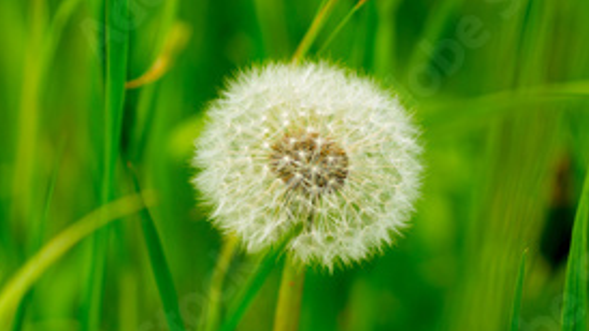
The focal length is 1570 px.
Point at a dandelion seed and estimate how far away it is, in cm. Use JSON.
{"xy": [308, 162], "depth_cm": 29.7}
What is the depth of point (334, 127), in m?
0.300
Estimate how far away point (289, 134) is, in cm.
30.1
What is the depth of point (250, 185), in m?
0.301
